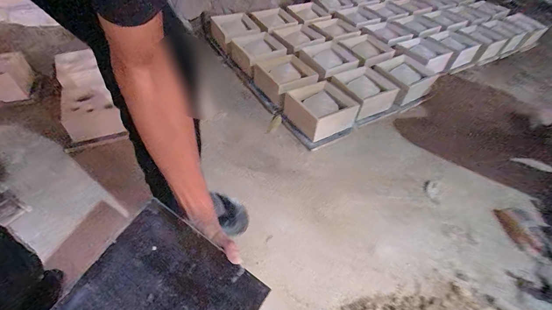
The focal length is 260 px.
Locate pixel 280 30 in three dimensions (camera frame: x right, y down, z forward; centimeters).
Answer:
(2.2, -65.4, 134.4)

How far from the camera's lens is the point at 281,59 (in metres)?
1.155

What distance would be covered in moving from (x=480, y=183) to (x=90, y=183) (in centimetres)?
127.0

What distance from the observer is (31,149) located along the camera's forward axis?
2.739ft

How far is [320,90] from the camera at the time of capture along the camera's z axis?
1.005 metres

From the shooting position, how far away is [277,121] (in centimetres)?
102.3

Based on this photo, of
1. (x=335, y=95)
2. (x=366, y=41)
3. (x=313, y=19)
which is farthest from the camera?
(x=313, y=19)

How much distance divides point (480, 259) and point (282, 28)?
126.6 cm

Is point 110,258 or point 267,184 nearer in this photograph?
point 110,258

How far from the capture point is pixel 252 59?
111.8 centimetres

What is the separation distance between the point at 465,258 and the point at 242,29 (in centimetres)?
129.3

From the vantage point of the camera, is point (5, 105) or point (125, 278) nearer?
point (125, 278)

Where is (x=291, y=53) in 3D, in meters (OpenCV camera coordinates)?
(0.073, -0.468, 1.176)

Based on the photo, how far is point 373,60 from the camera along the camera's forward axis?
131.7 cm

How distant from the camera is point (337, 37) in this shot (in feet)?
4.576

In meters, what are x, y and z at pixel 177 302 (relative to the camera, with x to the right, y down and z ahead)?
(-0.140, 0.210, 0.364)

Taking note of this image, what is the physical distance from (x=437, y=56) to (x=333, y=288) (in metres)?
1.178

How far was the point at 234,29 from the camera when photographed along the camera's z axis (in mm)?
1268

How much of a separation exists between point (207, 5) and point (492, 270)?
161.7 cm

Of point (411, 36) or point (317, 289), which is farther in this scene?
point (411, 36)

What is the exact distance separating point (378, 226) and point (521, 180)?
661 millimetres

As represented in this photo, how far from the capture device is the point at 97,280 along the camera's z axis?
0.367 meters

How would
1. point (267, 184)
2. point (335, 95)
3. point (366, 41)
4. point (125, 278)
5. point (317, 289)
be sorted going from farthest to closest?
point (366, 41) > point (335, 95) > point (267, 184) > point (317, 289) > point (125, 278)
